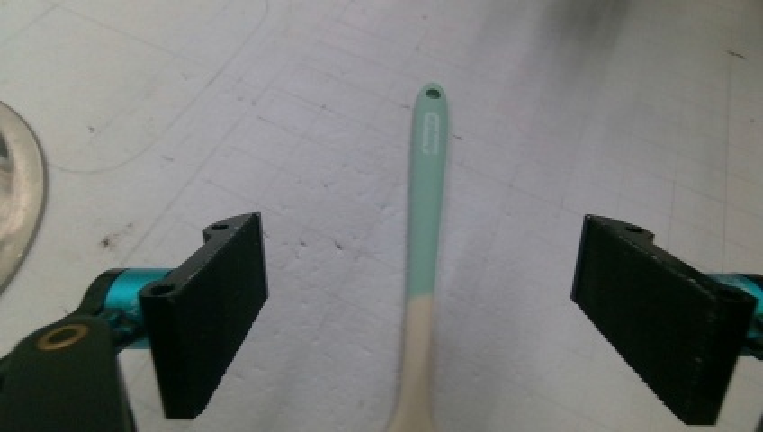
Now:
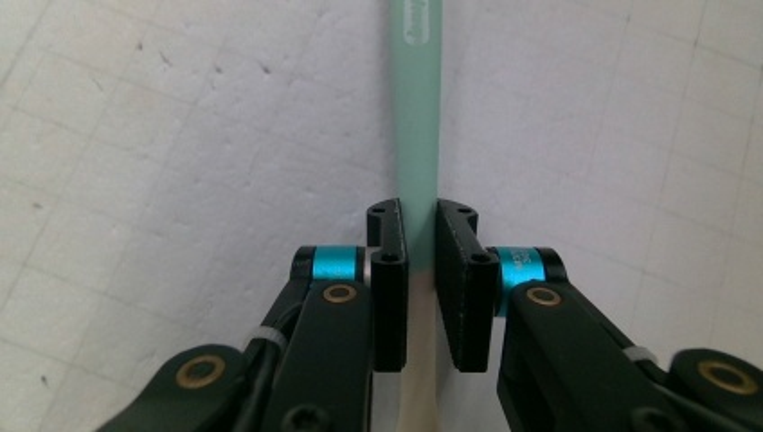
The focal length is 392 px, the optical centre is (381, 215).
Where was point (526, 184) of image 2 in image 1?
[541, 357]
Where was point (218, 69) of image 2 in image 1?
[302, 243]
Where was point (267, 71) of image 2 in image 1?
[339, 247]
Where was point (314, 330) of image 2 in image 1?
on the gripper
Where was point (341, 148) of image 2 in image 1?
[393, 315]
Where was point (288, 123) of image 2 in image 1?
[353, 290]
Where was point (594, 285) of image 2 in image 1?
out of view
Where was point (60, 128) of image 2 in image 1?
hidden
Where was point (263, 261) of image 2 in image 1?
[322, 409]
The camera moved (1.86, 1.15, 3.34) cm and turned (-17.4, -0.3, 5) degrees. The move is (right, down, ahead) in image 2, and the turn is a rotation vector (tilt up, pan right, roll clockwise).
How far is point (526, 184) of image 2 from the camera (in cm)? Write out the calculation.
Match in image 1: (541, 357)
Lens distortion: small
With the camera's turn undone = (541, 357) rotated by (17.4, 0.3, -5) degrees = (541, 219)
Shift in y = 219 - 184 = 35 px
Pixels from centre = 219 - 215 = 4 px
Depth = (focal length * move down - pixels from centre * move ahead) / shift = (392 * 1.15 - 4 * 3.34) / 35 = (450.8 - 13.36) / 35 = 437.44 / 35 = 12.5 cm
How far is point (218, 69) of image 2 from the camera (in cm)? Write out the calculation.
Match in image 1: (302, 243)
Lens distortion: small
With the camera's turn undone = (302, 243) rotated by (17.4, 0.3, -5) degrees = (300, 129)
Shift in x = 300 - 218 = 82 px
Pixels from centre = 300 - 381 = -81 px
Depth = (focal length * move right - pixels from centre * move ahead) / shift = (392 * 1.86 - (-81) * 3.34) / 82 = (729.12 - (-270.54)) / 82 = 999.66 / 82 = 12.2 cm
